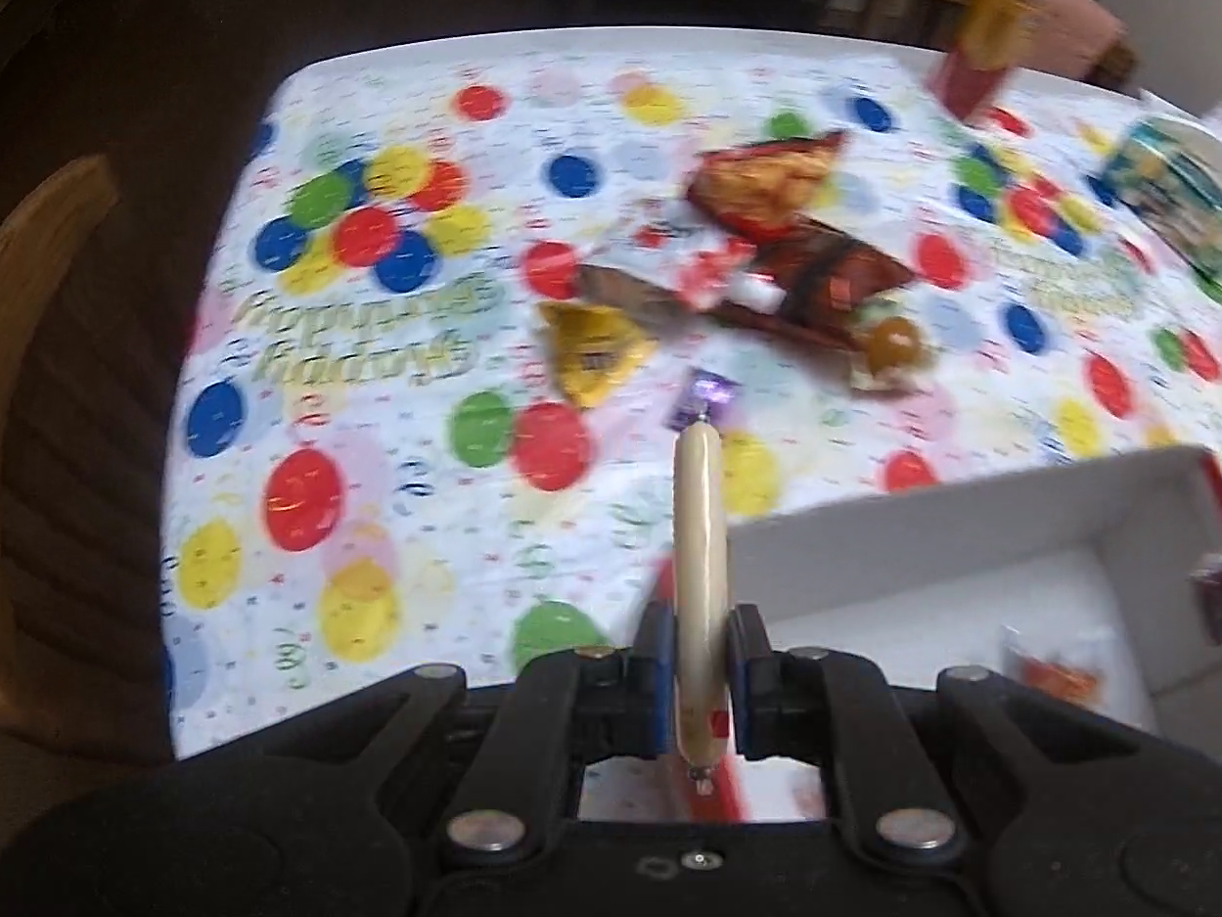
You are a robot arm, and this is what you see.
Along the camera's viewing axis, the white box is 33.2 centimetres out.
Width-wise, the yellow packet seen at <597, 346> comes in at 5.9 centimetres.
